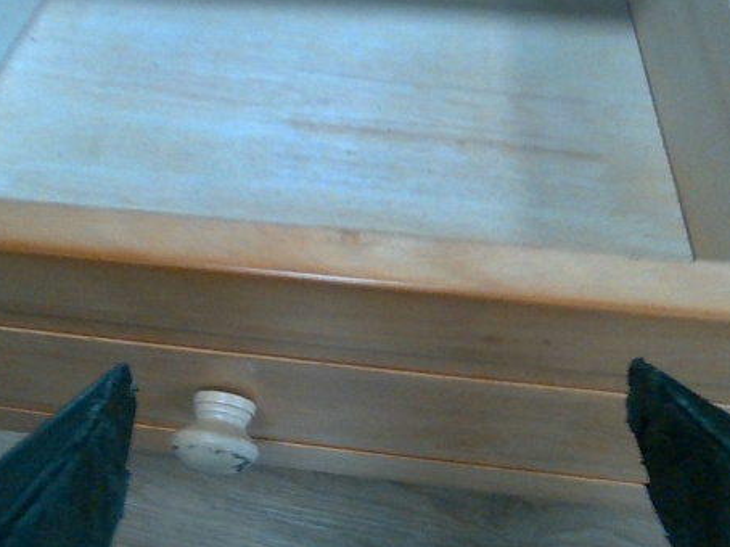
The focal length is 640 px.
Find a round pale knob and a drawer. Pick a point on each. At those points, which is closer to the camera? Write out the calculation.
Round pale knob: pixel (214, 446), depth ≈ 17.6 cm
Drawer: pixel (383, 132), depth ≈ 30.2 cm
Compare the depths: 17.6 < 30.2
Closer to the camera: round pale knob
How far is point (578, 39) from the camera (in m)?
0.332
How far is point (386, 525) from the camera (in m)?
0.479
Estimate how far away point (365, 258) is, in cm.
13.4
